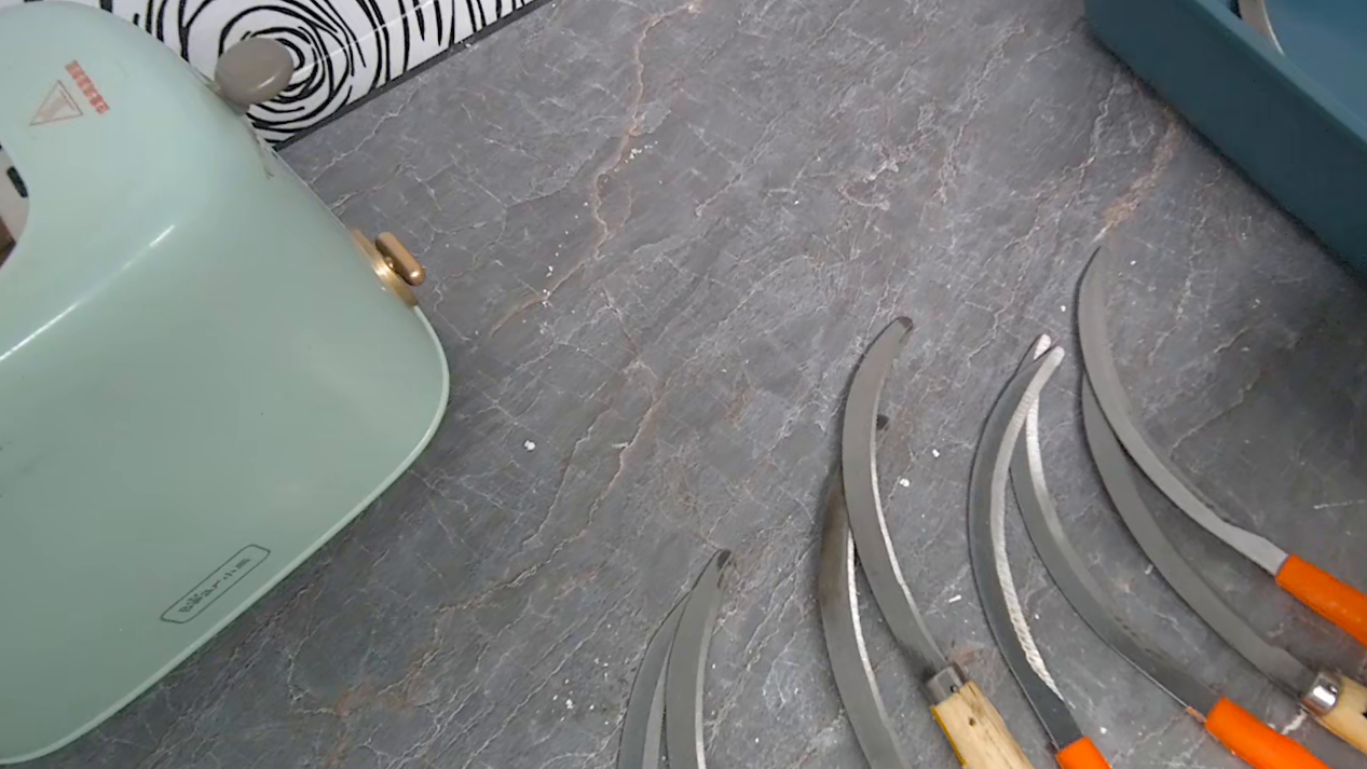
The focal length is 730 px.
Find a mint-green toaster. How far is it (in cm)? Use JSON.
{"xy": [48, 493], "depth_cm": 20.9}
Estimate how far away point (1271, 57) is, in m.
0.328
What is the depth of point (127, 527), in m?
0.235
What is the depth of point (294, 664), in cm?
30.8
